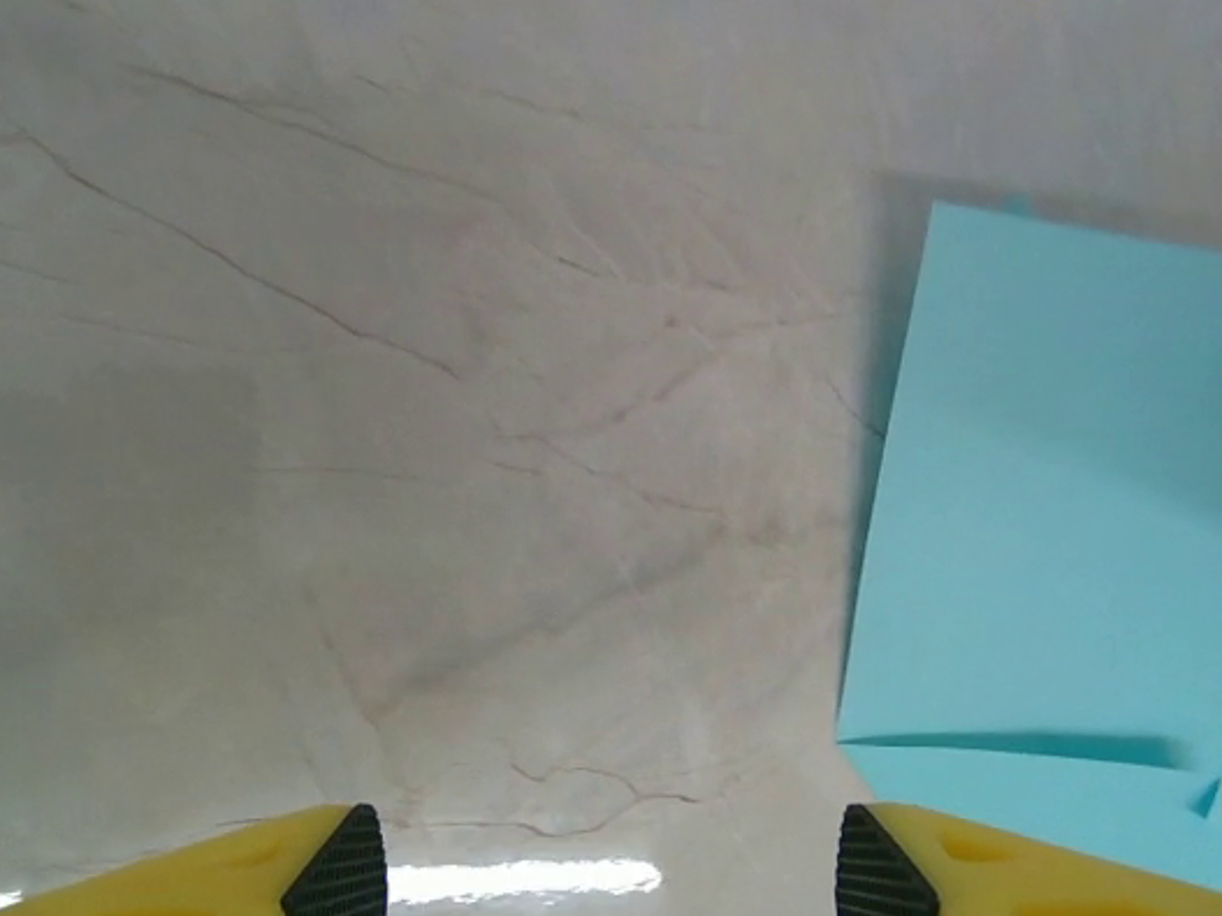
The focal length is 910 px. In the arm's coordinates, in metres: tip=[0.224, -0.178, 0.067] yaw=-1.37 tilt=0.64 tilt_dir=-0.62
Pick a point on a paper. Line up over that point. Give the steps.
Paper: pixel (1111, 409)
Going straight down, the gripper lands at: (444, 730)
Error right in the image ~ 0.132 m
Error up in the image ~ 0.050 m
Image right, in the arm's axes = (cos(yaw), sin(yaw)) = (cos(-1.37), sin(-1.37)) = (0.199, -0.980)
Image up, in the arm's axes = (-sin(yaw), cos(yaw)) = (0.980, 0.199)
Move = error right * image right + error up * image up = 0.132 * (0.199, -0.980) + 0.050 * (0.980, 0.199) = (0.075, -0.119) m
New position = tip + move = (0.224, -0.178) + (0.075, -0.119) = (0.299, -0.297) m
Distance to move = sqrt(0.075**2 + (-0.119)**2) = 0.141 m
Lined up before moving (within 0.02 m)? 0.141 >= 0.02, so no
